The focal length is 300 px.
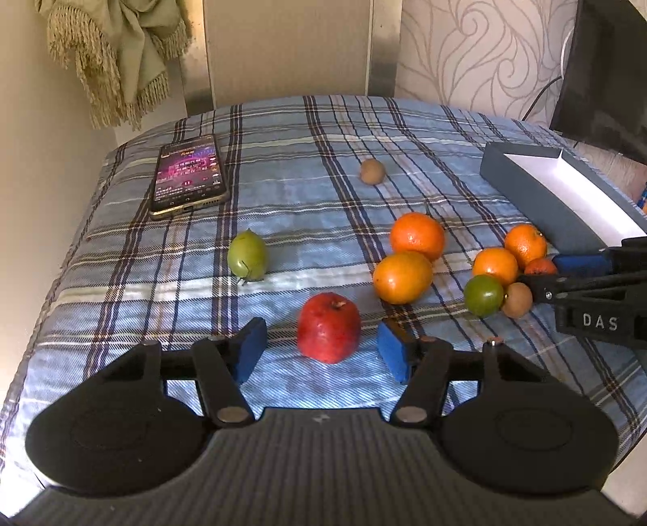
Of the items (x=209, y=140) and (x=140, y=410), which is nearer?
(x=140, y=410)

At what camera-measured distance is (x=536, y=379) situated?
62 millimetres

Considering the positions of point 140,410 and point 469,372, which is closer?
point 140,410

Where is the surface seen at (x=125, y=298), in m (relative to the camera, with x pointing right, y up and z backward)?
(-0.137, -0.031, -0.176)

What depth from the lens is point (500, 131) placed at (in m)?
0.432

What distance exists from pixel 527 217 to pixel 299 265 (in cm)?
23.0

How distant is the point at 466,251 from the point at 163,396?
220 mm

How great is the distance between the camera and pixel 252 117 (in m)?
0.380

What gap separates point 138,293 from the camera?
180mm

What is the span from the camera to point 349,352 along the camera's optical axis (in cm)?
14.3

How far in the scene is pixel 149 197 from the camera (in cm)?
26.6

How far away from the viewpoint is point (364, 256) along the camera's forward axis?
8.32 inches

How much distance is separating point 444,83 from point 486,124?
18.4 cm

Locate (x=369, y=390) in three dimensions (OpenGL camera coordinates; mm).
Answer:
(23, -67, -136)

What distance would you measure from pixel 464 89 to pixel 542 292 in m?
0.597

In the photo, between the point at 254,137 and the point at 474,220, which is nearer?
the point at 474,220

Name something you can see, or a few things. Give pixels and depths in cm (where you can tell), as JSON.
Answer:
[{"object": "lit phone", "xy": [188, 175], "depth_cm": 27.9}, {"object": "plaid blue cloth", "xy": [304, 210], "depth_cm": 24.9}, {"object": "dark screen", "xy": [607, 72]}, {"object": "fringed beige cloth", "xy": [116, 52], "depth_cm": 26.3}, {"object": "kiwi", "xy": [372, 171], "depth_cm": 27.2}, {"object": "red apple", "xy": [328, 328], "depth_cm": 13.7}]

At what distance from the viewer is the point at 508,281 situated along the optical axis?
0.173m
